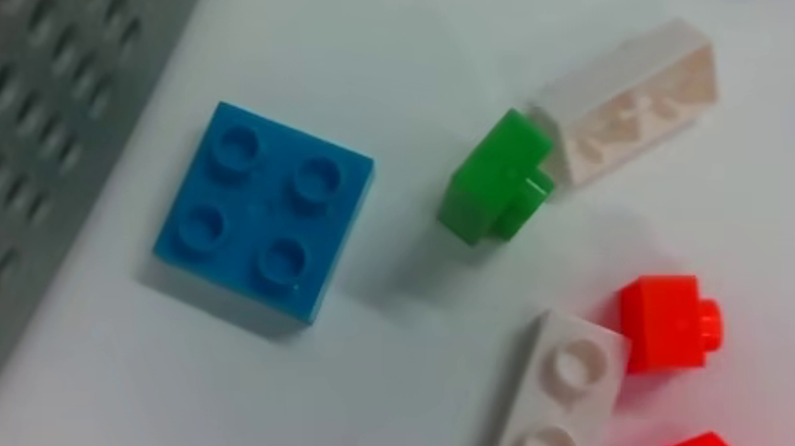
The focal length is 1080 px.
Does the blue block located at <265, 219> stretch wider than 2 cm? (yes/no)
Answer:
yes
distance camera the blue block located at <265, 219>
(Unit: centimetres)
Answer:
The distance between the lens and the blue block located at <265, 219> is 19.4 cm.
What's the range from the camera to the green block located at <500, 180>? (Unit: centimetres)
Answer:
The camera is separated from the green block located at <500, 180> by 17.2 cm.
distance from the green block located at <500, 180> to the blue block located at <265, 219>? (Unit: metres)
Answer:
Straight-line distance, the green block located at <500, 180> to the blue block located at <265, 219>: 0.044 m.
